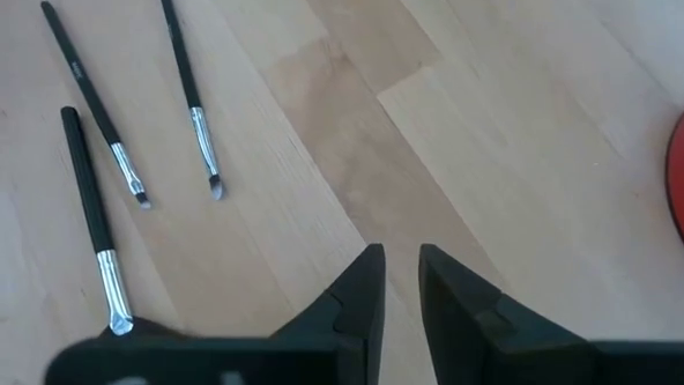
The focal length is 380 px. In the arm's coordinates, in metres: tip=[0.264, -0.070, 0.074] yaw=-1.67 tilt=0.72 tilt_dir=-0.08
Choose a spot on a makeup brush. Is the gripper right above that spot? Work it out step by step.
Makeup brush: at (94, 101)
Going straight down, the gripper lands at: (395, 298)
Error right in the picture ≈ -0.161 m
Error up in the picture ≈ 0.101 m
Picture right, in the arm's axes = (cos(yaw), sin(yaw)) = (cos(-1.67), sin(-1.67)) = (-0.099, -0.995)
Picture up, in the arm's axes = (-sin(yaw), cos(yaw)) = (0.995, -0.099)
Move = error right × picture right + error up × picture up = -0.161 × (-0.099, -0.995) + 0.101 × (0.995, -0.099) = (0.116, 0.150) m
Target = tip + move = (0.264, -0.070) + (0.116, 0.150) = (0.380, 0.080) m
Length of the move = √(0.116² + 0.150²) = 0.190 m
Lined up (within 0.02 m)? 0.190 ≥ 0.02, so no
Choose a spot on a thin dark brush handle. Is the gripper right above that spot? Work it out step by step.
Thin dark brush handle: at (98, 228)
Going straight down, the gripper lands at: (395, 298)
Error right in the picture ≈ -0.144 m
Error up in the picture ≈ 0.031 m
Picture right, in the arm's axes = (cos(yaw), sin(yaw)) = (cos(-1.67), sin(-1.67)) = (-0.099, -0.995)
Picture up, in the arm's axes = (-sin(yaw), cos(yaw)) = (0.995, -0.099)
Move = error right × picture right + error up × picture up = -0.144 × (-0.099, -0.995) + 0.031 × (0.995, -0.099) = (0.045, 0.140) m
Target = tip + move = (0.264, -0.070) + (0.045, 0.140) = (0.309, 0.070) m
Length of the move = √(0.045² + 0.140²) = 0.147 m
Lined up (within 0.02 m)? 0.147 ≥ 0.02, so no
